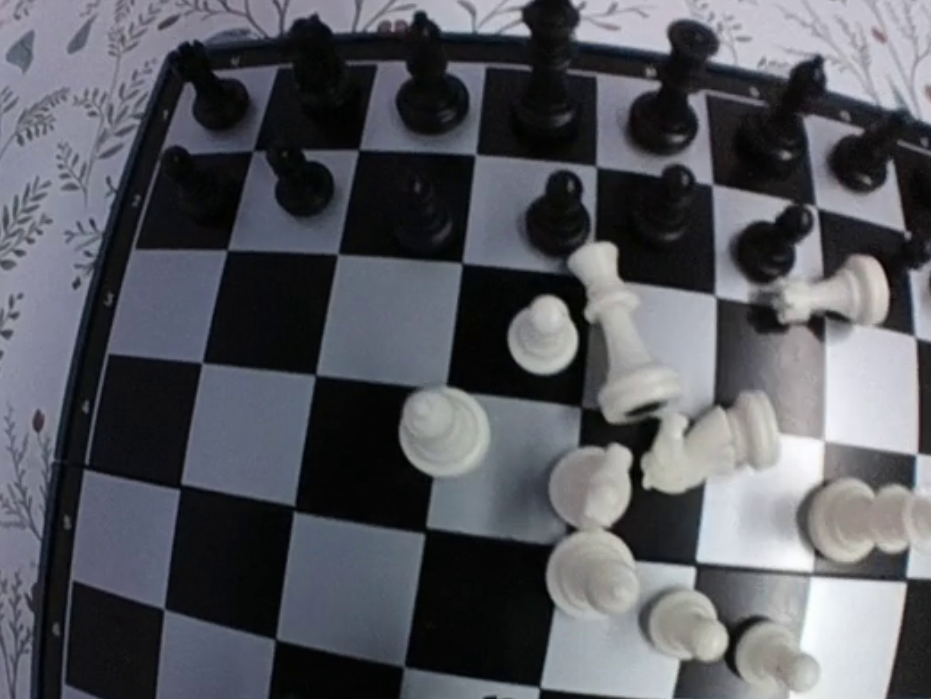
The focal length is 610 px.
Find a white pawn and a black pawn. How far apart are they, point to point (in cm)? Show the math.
White pawn: at (442, 433), depth ~ 12.8 cm
Black pawn: at (558, 220), depth ~ 13.3 cm
Difference across the image ~ 5.6 cm
Depth difference = 13.3 - 12.8 = 0.5 cm
Total distance = sqrt(difference across the image**2 + depth difference**2) = sqrt(5.6**2 + 0.5**2) = 5.6 cm
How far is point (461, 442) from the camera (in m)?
0.129
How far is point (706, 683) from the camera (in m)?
0.119
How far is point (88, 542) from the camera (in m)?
0.151
